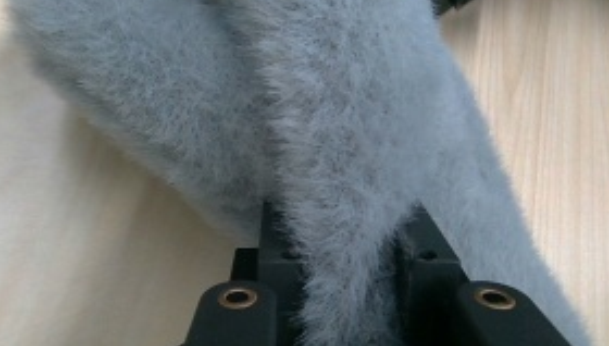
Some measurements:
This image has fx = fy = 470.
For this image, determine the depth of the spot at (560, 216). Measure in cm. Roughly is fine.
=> 20 cm or so.
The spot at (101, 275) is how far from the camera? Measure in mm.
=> About 136 mm from the camera.
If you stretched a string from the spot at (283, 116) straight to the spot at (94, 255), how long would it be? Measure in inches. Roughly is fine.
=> Somewhere around 3 in.
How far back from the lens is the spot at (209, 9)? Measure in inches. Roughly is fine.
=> Maybe 4 in.
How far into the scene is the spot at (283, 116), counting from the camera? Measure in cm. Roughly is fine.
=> The depth is 9 cm.
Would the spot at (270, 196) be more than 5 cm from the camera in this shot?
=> yes
